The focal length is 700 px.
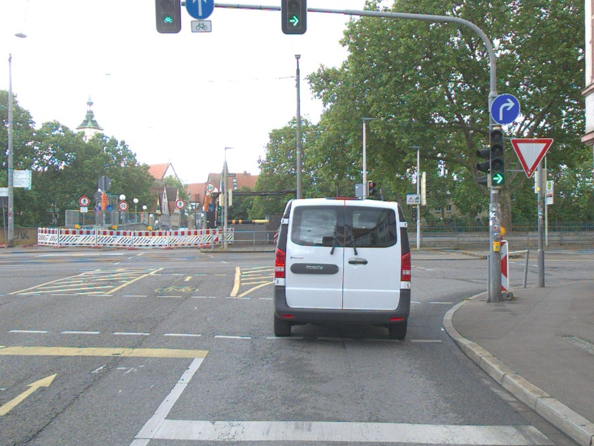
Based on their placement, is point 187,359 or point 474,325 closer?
point 187,359

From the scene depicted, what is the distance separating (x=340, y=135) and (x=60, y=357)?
38.2 meters

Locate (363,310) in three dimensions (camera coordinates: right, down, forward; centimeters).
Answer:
(85, 105, 876)

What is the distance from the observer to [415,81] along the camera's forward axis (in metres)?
38.0

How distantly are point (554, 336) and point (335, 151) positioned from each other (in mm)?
36237

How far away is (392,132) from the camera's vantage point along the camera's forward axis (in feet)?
124

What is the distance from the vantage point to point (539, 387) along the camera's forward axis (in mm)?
6237

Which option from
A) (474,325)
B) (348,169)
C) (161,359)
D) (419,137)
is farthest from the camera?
(348,169)

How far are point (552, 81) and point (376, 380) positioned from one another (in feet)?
116

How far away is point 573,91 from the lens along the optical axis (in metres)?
39.6

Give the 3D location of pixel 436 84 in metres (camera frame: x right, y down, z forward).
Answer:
(8.37, -7.91, 41.41)

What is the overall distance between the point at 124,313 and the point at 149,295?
9.83 feet

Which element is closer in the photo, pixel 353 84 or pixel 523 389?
pixel 523 389

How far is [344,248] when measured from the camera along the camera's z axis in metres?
8.74

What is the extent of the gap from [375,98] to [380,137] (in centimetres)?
291

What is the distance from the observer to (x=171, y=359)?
791cm

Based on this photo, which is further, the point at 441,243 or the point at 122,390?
the point at 441,243

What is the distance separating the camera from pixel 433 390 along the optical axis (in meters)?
6.59

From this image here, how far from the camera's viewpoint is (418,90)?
44.4 metres

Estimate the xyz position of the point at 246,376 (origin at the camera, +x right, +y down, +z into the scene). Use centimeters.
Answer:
(-52, 151, 719)

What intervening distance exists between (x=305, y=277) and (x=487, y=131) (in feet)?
146

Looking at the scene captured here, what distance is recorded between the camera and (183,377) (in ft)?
23.0

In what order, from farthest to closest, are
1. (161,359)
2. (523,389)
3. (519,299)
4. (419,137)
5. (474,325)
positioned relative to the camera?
(419,137) > (519,299) > (474,325) > (161,359) > (523,389)
